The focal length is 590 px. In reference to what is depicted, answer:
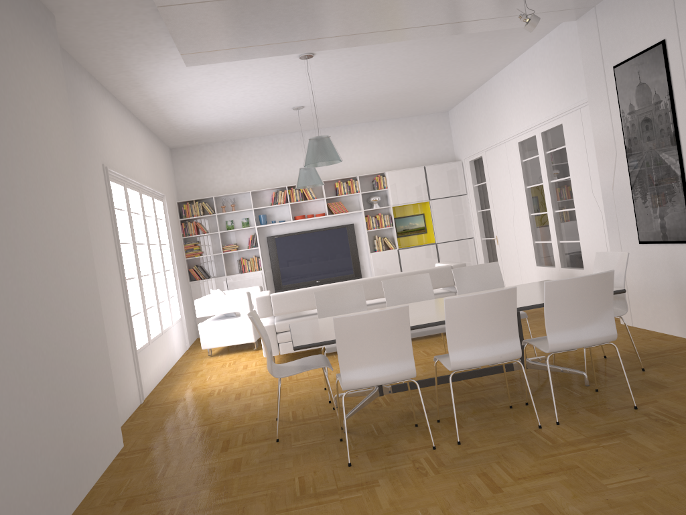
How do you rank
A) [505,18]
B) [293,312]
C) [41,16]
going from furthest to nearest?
[293,312] → [505,18] → [41,16]

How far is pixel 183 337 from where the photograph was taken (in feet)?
30.4

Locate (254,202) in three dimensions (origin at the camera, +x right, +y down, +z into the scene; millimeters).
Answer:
(-1661, -789, 11115)

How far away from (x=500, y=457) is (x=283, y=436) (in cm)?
168

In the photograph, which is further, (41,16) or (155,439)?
(155,439)

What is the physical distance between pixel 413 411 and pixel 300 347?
3.06ft

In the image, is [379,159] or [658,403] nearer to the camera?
[658,403]

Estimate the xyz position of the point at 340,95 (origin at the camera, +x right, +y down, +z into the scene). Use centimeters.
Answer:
(-4, -224, 893)

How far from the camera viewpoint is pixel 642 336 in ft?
18.9

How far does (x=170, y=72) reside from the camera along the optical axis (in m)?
6.62

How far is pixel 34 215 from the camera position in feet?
12.2

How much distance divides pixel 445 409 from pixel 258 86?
5.01 meters

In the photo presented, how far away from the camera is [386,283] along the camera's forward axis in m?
5.70

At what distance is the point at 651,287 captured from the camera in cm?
584

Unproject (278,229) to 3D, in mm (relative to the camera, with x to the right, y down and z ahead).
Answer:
(-1215, -289, 11164)

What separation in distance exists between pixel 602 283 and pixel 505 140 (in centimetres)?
569

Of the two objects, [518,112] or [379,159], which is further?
[379,159]

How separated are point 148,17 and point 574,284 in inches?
159

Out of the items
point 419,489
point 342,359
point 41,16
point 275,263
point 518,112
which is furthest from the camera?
point 275,263

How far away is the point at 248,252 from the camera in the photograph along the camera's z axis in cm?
1110

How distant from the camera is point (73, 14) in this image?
15.7 ft

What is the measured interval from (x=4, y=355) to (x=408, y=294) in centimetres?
356

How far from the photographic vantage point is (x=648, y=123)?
548 centimetres
